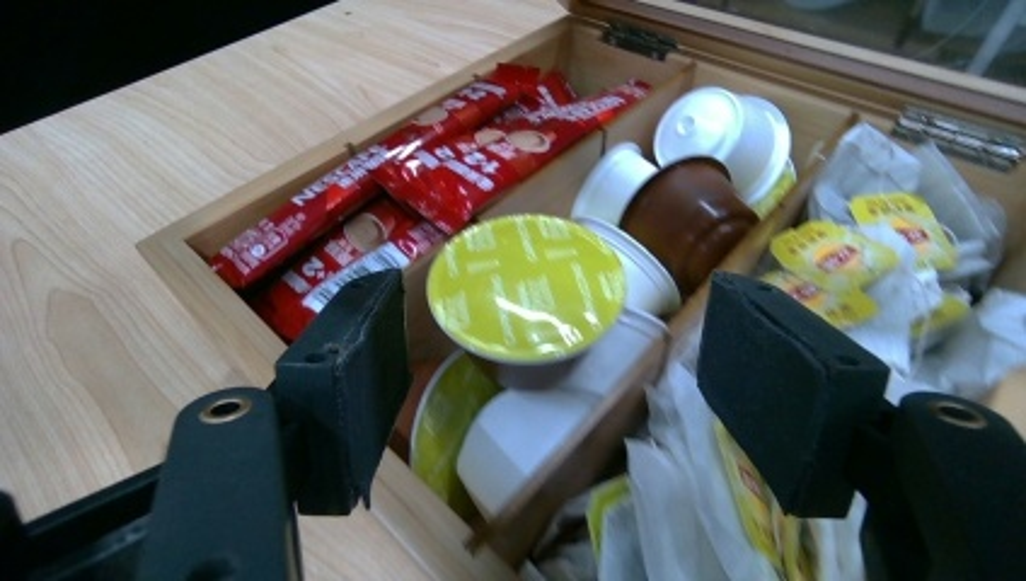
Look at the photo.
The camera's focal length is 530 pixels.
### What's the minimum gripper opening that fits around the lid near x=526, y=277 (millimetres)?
52

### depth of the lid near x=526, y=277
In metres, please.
0.140

